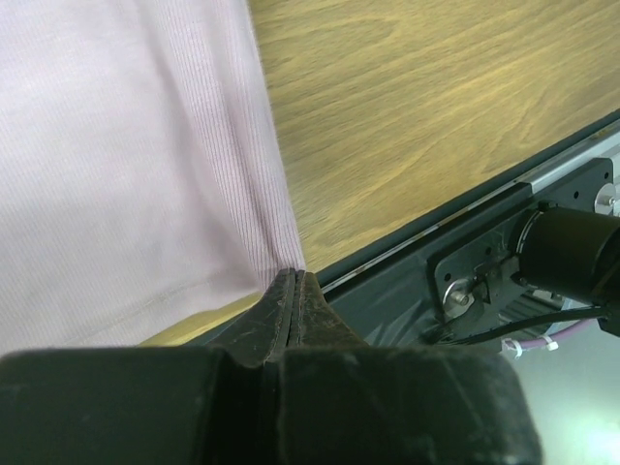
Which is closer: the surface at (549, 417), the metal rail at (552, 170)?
metal rail at (552, 170)
